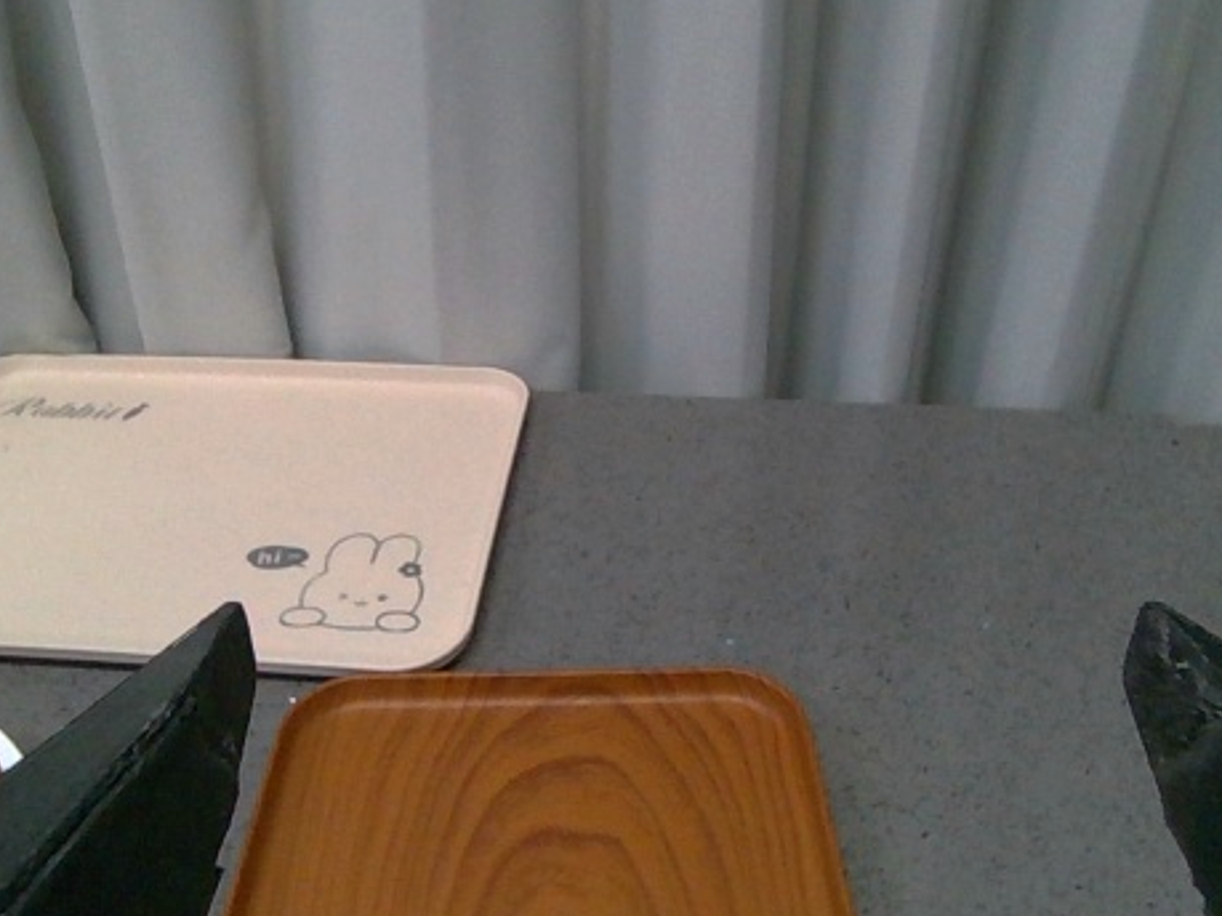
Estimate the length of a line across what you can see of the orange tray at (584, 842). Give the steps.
Actual size ≈ 21.9 cm
Edges: (248, 844), (834, 844)
Apparent size = 834 − 248 = 586 px
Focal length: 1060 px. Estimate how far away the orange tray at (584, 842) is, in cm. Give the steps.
Distance from the camera = focal length × actual size ÷ apparent size = 1060 × 21.9 ÷ 586 = 39.6 cm
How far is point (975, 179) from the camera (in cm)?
64.1
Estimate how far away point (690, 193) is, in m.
0.625
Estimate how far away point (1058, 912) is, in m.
0.375
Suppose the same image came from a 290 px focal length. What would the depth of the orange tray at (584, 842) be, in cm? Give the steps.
Distance from the camera = focal length × actual size ÷ apparent size = 290 × 21.9 ÷ 586 = 10.8 cm
